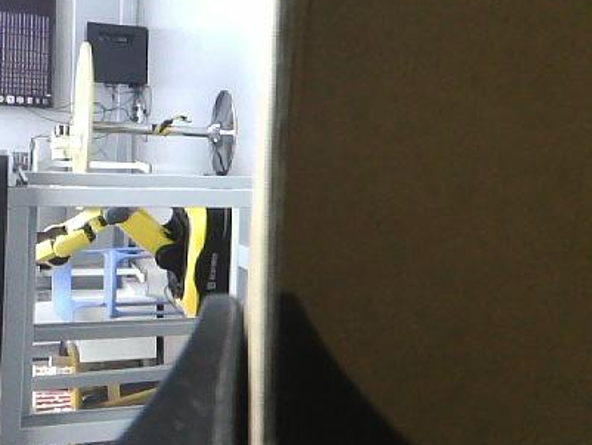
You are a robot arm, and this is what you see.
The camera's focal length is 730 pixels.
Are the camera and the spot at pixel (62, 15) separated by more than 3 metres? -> yes
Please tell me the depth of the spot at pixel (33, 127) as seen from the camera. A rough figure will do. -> 4.8 metres
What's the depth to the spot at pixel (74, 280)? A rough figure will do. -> 4.3 metres
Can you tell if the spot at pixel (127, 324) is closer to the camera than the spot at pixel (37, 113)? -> yes
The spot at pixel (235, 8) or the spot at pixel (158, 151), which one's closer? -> the spot at pixel (235, 8)
